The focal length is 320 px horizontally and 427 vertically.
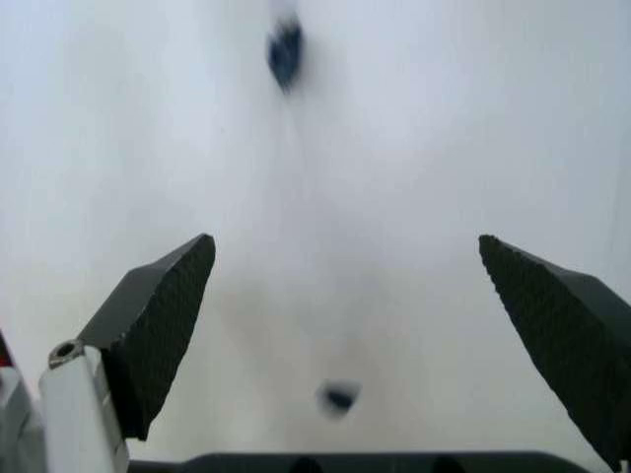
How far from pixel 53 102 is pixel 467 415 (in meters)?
0.800

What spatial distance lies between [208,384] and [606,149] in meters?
0.686

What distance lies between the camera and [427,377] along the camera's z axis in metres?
0.523

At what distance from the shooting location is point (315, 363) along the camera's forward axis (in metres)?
0.564

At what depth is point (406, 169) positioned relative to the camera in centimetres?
44.7

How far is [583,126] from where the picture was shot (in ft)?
1.275

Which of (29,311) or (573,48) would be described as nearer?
(573,48)

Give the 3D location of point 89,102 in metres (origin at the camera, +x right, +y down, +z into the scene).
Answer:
(-0.371, -0.168, 0.527)

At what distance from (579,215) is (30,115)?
2.849ft

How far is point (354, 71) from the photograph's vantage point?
0.428 metres

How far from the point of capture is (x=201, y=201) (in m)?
0.530

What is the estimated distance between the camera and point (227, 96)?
474 mm

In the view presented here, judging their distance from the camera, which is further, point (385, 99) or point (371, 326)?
point (371, 326)

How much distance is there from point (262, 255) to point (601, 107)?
47.5 centimetres

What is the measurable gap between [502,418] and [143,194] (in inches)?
25.96

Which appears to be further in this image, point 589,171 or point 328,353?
point 328,353

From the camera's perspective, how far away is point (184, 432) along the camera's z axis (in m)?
0.685

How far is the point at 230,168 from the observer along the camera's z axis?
0.503 metres

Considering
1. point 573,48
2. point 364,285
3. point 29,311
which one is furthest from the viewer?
point 29,311

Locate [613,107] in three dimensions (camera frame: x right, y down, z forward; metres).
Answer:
(0.357, -0.116, 0.378)

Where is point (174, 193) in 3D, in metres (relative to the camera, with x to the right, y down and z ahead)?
(-0.233, -0.056, 0.537)

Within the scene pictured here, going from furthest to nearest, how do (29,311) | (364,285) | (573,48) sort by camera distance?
1. (29,311)
2. (364,285)
3. (573,48)

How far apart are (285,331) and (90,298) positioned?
0.412m
